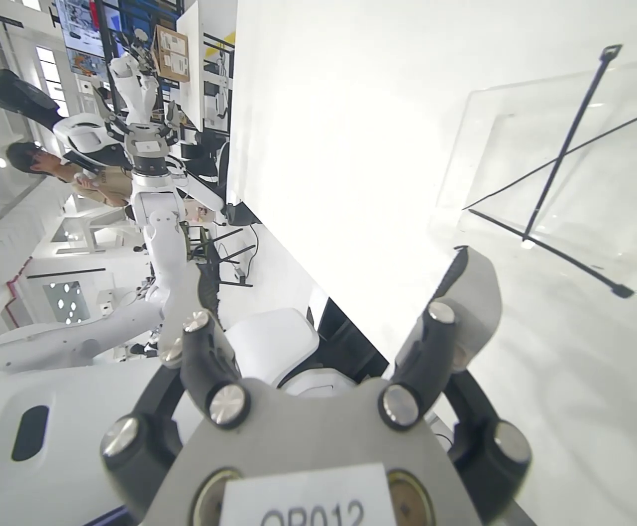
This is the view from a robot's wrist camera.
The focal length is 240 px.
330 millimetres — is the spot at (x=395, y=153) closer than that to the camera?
Yep
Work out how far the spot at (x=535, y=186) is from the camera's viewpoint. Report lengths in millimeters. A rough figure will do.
148
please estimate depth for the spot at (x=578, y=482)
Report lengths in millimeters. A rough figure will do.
138
